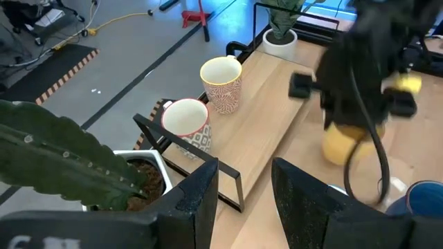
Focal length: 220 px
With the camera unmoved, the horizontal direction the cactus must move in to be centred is right.
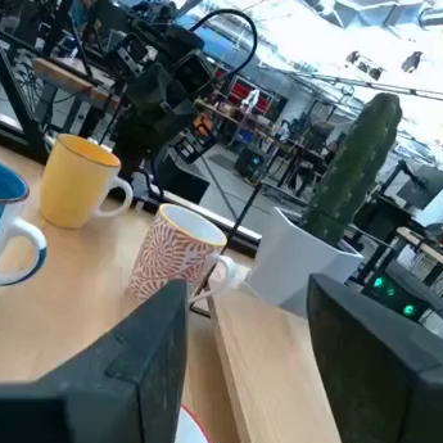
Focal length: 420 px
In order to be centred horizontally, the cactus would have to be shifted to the left.
